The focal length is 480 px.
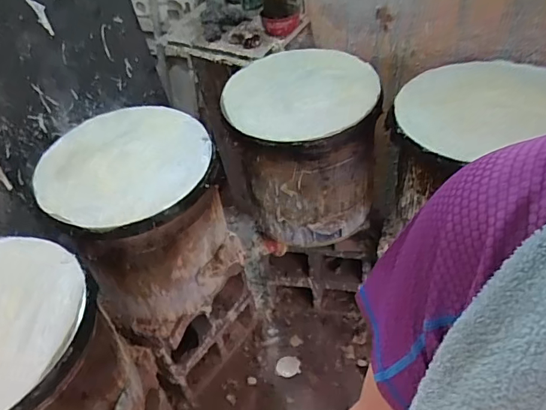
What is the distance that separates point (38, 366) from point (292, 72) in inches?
37.68

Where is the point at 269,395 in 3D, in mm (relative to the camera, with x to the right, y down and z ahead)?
(-12, 673, 1701)

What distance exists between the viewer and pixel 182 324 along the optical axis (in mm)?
1386

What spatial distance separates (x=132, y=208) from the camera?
1.009 meters

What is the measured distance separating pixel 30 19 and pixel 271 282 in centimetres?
116.6

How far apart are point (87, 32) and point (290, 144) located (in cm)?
72.0

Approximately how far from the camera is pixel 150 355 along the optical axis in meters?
1.272

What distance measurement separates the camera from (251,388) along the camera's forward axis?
1.714 meters

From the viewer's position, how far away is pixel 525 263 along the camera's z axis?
214 millimetres

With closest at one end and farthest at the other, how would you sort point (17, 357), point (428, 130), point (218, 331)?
point (17, 357) < point (428, 130) < point (218, 331)

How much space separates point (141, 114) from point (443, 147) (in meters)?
0.727

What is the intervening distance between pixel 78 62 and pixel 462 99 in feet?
3.384

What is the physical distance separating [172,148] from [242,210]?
1461 mm

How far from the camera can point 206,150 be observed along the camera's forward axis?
114.4 cm

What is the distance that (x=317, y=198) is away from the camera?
1.283 meters

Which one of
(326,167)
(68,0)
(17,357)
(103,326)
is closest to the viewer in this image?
(17,357)

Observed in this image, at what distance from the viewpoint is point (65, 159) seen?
3.513 ft

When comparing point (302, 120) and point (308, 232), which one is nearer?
point (302, 120)

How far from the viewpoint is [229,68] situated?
169.4cm

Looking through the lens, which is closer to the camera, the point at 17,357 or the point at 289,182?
the point at 17,357

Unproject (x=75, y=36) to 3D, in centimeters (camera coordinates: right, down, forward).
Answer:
(-55.3, -46.9, 134.5)

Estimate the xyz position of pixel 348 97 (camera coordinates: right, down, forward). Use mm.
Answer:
(186, -266, 1193)

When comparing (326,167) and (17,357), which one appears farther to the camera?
(326,167)
